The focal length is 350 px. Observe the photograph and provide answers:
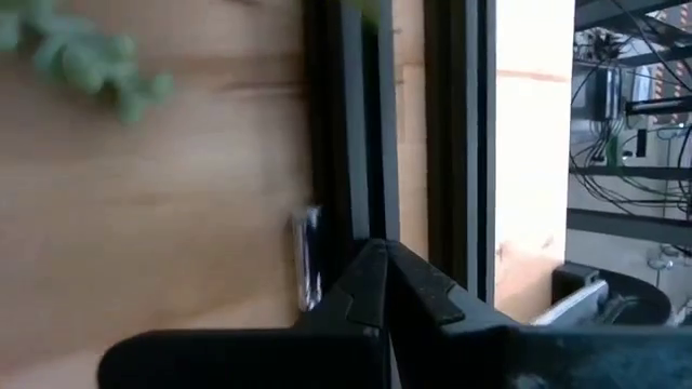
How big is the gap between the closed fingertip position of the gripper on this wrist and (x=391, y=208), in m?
0.016

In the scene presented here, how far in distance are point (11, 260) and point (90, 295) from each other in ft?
0.055

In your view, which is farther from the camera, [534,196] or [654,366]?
[534,196]

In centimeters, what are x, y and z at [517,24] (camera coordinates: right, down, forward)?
(7.8, -8.1, 16.5)

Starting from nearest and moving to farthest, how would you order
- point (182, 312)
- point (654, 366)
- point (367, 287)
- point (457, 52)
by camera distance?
point (654, 366) < point (367, 287) < point (182, 312) < point (457, 52)

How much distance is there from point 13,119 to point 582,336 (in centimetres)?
10.6

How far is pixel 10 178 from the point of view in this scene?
0.243 ft

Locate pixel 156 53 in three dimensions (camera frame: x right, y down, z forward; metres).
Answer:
(-0.048, -0.035, 0.085)

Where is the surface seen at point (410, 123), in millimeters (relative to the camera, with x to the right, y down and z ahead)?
(22, -27, 133)

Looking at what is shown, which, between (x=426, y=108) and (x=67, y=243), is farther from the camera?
(x=426, y=108)

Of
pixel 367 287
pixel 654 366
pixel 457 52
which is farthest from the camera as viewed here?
pixel 457 52

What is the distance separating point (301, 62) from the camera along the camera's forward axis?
11.0 centimetres

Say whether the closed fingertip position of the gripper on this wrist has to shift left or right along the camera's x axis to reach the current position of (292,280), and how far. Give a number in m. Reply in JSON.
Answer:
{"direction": "left", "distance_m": 0.030}

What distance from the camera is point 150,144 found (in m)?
0.088

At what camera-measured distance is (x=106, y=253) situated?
0.278 feet

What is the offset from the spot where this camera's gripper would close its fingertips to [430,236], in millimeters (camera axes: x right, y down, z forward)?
(22, -2, 35)

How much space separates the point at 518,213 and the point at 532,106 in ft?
0.182

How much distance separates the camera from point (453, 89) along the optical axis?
133mm

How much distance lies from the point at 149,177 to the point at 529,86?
0.570 feet

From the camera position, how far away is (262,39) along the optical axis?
0.335 ft

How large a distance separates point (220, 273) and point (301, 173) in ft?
0.127

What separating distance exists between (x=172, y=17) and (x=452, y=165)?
0.104 meters

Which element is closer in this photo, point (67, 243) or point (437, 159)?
point (67, 243)

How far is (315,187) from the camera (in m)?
0.116

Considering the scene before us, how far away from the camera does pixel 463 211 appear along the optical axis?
0.137m

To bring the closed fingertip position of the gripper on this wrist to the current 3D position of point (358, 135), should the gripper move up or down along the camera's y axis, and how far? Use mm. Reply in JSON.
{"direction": "up", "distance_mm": 37}

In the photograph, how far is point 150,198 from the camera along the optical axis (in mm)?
89
